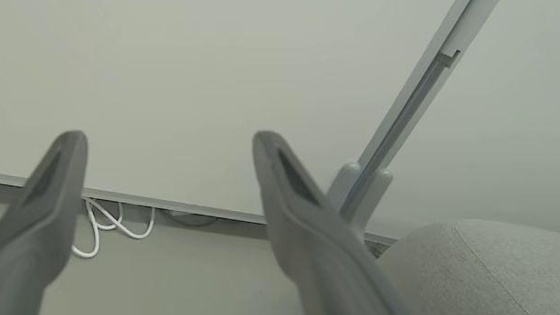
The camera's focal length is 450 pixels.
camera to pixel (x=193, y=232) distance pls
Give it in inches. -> 36.1
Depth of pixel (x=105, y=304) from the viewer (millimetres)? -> 689
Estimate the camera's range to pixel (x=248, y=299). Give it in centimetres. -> 84.0
